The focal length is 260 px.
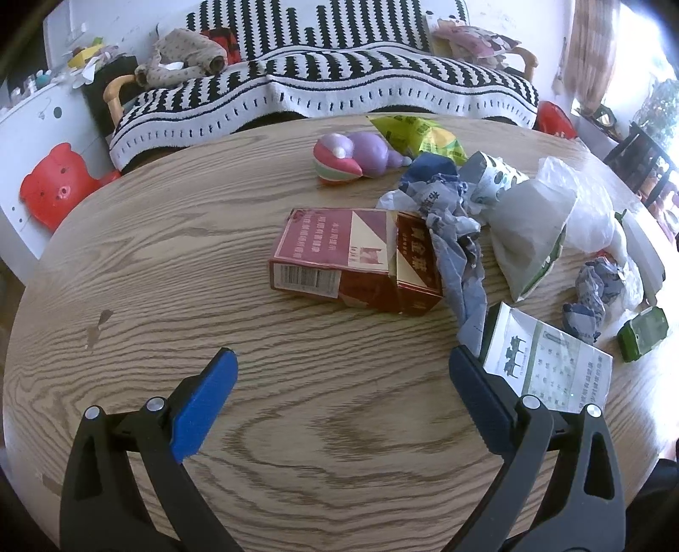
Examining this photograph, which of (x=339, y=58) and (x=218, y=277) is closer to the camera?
(x=218, y=277)

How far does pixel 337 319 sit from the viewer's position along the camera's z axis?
146 mm

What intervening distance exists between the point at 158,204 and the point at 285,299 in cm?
20.6

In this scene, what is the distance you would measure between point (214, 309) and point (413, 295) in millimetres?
120

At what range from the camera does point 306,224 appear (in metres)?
0.148

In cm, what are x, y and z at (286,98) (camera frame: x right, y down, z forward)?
(-15.3, -50.1, 60.4)

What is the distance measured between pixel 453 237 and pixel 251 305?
120 mm

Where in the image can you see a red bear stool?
[55,187]

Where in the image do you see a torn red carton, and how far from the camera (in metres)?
(348, 259), 0.132 metres

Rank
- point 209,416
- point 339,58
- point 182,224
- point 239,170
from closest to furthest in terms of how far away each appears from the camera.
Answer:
point 209,416
point 182,224
point 239,170
point 339,58

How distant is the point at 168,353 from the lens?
0.437 feet

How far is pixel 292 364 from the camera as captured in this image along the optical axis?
131 mm

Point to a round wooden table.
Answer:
(170,276)

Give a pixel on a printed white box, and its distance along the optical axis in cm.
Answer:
[552, 365], 10.5 cm

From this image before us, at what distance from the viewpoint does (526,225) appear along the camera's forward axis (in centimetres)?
12.1

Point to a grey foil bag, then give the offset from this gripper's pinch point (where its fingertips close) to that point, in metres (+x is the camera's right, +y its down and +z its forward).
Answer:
[531,229], offset (0.108, -0.061, -0.013)

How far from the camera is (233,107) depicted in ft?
1.997

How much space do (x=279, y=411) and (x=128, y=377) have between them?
0.110m

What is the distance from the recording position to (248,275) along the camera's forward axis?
6.56 inches

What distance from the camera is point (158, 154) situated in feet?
2.111

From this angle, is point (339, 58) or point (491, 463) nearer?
point (491, 463)

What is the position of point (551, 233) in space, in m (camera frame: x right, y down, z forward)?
(0.112, -0.022, 0.105)

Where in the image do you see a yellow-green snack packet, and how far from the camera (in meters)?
(420, 136), 0.199 meters
